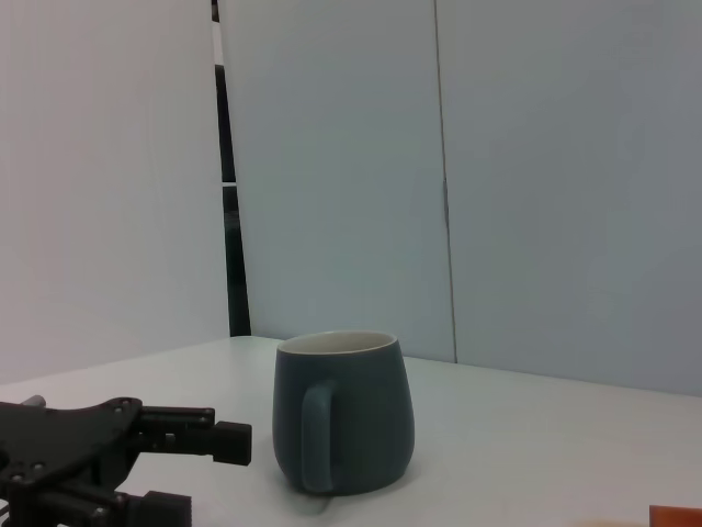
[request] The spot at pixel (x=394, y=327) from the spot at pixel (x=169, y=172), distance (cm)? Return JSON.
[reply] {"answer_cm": 37.2}
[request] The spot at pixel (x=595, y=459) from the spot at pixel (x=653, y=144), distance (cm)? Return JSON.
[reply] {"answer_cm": 27.0}
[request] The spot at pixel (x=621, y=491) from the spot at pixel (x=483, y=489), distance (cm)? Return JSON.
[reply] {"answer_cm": 7.7}
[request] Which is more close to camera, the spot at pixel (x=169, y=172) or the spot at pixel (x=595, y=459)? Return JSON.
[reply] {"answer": "spot at pixel (x=595, y=459)"}
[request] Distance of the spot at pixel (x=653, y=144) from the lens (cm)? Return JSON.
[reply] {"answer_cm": 55.2}
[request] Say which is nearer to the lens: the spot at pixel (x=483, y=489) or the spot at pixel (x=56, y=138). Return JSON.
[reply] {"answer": "spot at pixel (x=483, y=489)"}
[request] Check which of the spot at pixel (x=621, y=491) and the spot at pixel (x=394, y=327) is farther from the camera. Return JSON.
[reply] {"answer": "spot at pixel (x=394, y=327)"}
